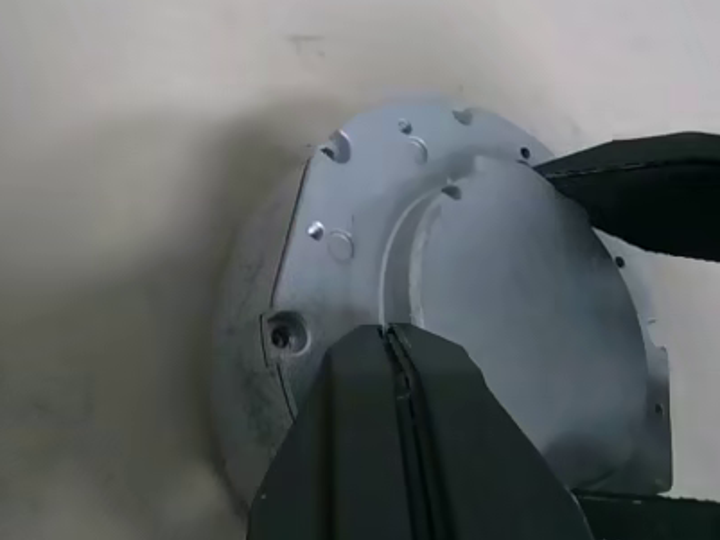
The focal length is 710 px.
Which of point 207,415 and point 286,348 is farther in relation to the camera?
point 207,415

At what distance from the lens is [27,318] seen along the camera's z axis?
0.119 m

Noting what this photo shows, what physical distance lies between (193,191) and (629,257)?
94 mm

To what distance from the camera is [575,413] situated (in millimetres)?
126

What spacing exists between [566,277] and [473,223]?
0.025 metres

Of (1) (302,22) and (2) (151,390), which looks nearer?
(2) (151,390)

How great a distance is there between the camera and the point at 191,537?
0.398ft

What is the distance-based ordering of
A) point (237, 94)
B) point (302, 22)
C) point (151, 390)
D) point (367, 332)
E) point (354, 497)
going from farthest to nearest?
point (302, 22) > point (237, 94) > point (151, 390) > point (367, 332) > point (354, 497)

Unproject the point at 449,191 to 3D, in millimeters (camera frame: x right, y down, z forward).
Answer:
(16, -14, 127)

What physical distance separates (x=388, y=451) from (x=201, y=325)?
79 mm

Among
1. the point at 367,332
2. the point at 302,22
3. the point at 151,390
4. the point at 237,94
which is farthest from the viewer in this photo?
the point at 302,22

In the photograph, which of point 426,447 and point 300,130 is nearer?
point 426,447

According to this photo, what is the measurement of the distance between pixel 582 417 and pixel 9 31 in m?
0.131

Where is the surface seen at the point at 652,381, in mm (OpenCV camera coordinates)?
(58, 22, 143)

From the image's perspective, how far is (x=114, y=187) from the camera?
0.137m

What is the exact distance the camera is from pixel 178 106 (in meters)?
0.153

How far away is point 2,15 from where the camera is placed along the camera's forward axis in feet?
0.447

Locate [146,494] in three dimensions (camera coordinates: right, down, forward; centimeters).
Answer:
(-3.7, 3.9, 12.0)

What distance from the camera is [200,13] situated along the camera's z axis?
0.167m

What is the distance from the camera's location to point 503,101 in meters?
0.229

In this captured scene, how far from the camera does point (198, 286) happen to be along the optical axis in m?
0.140

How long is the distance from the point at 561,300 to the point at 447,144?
0.120 feet
